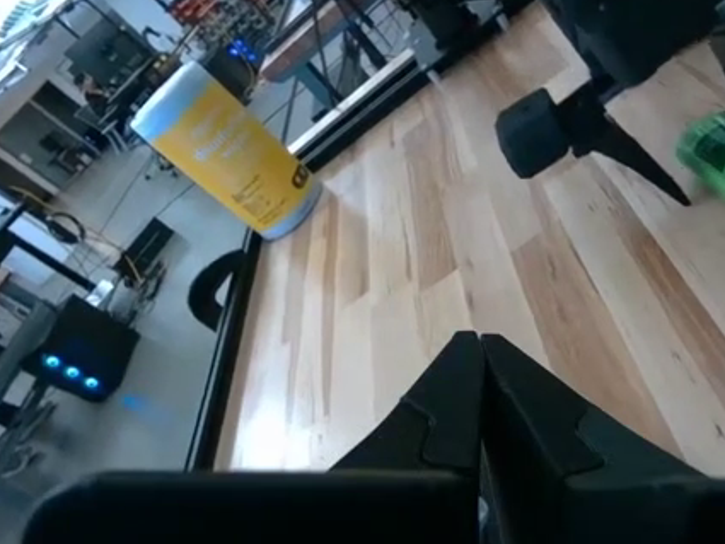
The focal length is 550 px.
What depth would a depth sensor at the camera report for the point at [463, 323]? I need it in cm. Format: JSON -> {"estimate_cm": 38.7}
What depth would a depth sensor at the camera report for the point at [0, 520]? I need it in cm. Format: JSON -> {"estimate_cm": 346.6}
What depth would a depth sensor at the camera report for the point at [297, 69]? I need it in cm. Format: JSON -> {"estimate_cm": 175.2}
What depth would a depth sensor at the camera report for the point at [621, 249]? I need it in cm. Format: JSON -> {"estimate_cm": 32.4}
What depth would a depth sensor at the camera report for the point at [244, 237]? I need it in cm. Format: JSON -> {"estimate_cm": 77.1}
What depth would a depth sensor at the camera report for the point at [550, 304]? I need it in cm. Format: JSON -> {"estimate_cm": 34.0}
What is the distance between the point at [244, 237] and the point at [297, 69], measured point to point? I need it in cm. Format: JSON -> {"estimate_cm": 114.3}
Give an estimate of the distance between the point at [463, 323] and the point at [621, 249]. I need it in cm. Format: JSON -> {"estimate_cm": 11.9}
